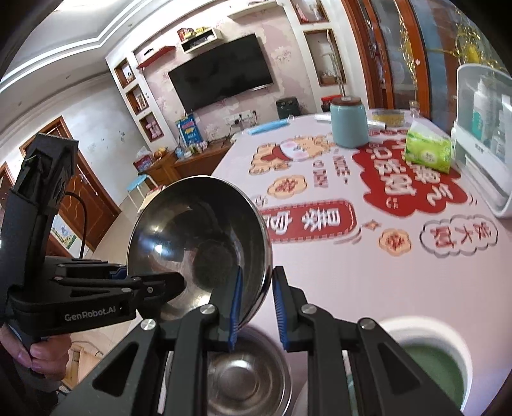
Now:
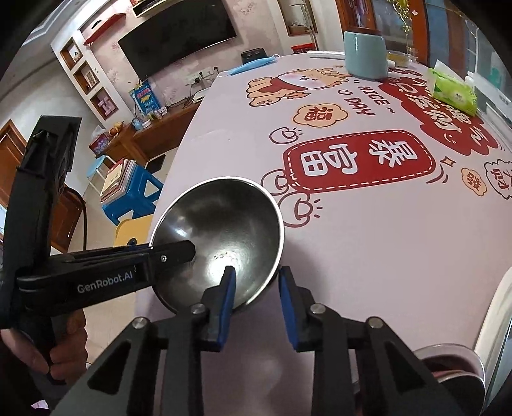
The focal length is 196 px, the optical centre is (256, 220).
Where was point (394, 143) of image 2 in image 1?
[326, 211]
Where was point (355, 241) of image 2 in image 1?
hidden
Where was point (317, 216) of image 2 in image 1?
hidden
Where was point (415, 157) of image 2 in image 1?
[337, 223]
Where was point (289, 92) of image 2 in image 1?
[279, 162]
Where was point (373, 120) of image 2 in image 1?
[322, 191]
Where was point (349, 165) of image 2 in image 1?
[282, 228]
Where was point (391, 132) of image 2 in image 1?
[330, 202]
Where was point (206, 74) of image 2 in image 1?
[245, 117]
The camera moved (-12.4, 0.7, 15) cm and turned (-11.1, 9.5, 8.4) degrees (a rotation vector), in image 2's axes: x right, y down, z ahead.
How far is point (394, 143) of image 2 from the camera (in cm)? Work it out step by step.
Same point in image 1: (326, 211)
Lens distortion: too large to triangulate
Depth by eye ≈ 20.2 cm
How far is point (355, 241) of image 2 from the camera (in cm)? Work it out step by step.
Same point in image 1: hidden, so can't triangulate
Depth by eye ≈ 15.8 cm
